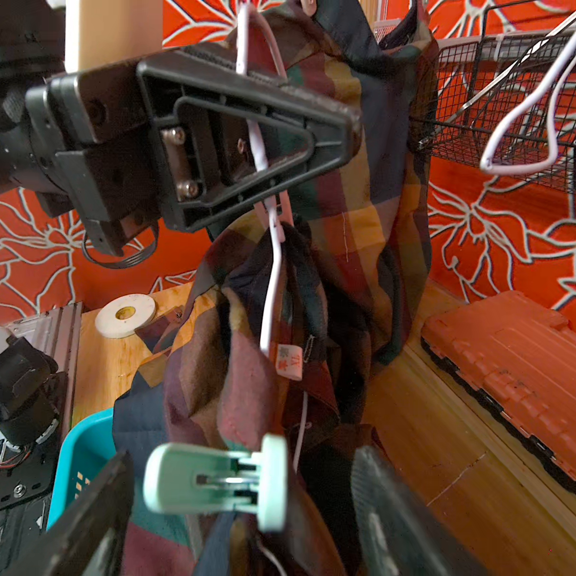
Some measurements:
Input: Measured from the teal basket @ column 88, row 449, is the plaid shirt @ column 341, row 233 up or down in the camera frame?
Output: up
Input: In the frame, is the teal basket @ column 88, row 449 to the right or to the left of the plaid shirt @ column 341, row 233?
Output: left
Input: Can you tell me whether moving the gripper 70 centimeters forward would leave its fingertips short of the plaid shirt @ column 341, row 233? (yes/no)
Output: no
